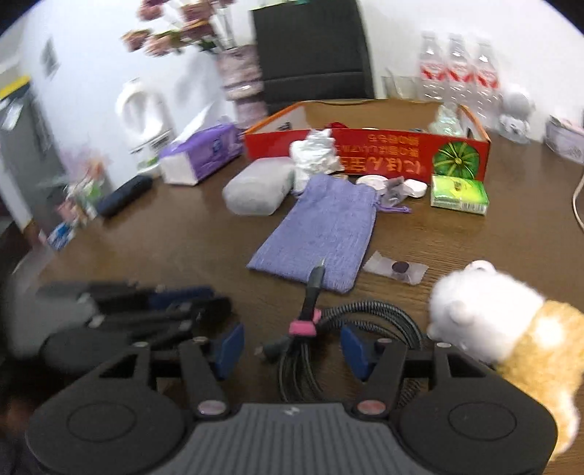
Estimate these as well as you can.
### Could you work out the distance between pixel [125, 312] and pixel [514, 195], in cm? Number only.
43.2

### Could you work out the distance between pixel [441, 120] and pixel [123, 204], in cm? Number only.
59.6

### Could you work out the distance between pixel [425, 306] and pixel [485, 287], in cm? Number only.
6.1

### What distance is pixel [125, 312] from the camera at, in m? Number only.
0.161

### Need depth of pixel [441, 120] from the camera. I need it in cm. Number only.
35.2

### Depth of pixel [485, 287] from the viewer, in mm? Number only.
124

